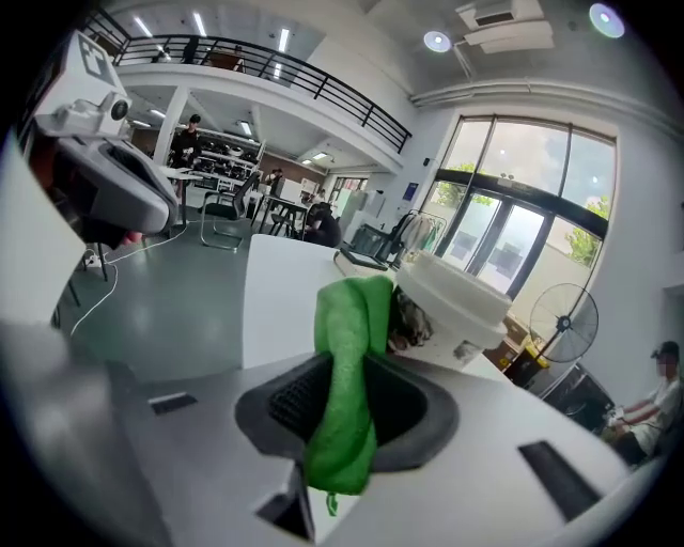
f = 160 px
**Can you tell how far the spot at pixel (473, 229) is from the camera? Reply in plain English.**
Measured from the camera, the spot at pixel (473, 229) is 8.6 feet away.

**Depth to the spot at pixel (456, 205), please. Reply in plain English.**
The spot at pixel (456, 205) sits 9.7 feet from the camera.

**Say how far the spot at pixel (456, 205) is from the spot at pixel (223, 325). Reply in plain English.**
The spot at pixel (223, 325) lies at a distance from the spot at pixel (456, 205) of about 13.7 feet.

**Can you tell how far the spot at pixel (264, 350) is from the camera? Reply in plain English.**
The spot at pixel (264, 350) has a depth from the camera of 0.6 feet.

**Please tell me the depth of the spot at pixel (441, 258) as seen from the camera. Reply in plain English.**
The range from the camera to the spot at pixel (441, 258) is 10.3 feet.

